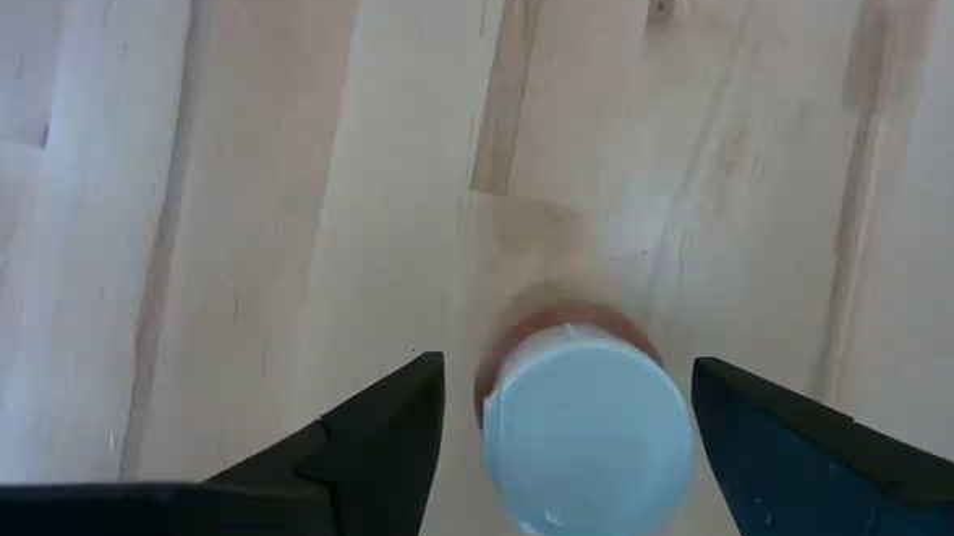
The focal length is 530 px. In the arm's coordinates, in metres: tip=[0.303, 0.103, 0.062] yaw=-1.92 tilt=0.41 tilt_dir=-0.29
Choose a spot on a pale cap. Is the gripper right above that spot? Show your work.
Pale cap: at (587, 447)
Where the gripper would land: (571, 376)
Offset right in the picture ≈ -0.001 m
Offset up in the picture ≈ -0.004 m
Picture right, in the arm's axes = (cos(yaw), sin(yaw)) = (cos(-1.92), sin(-1.92)) = (-0.342, -0.940)
Picture up, in the arm's axes = (-sin(yaw), cos(yaw)) = (0.940, -0.342)
Move = offset right · picture right + offset up · picture up = -0.001 · (-0.342, -0.940) + (-0.004) · (0.940, -0.342) = (-0.003, 0.002) m
New position = tip + move = (0.303, 0.103) + (-0.003, 0.002) = (0.300, 0.105) m
Length of the move = √((-0.003)² + 0.002²) = 0.004 m
Lined up (within 0.02 m)? 0.004 < 0.02, so yes
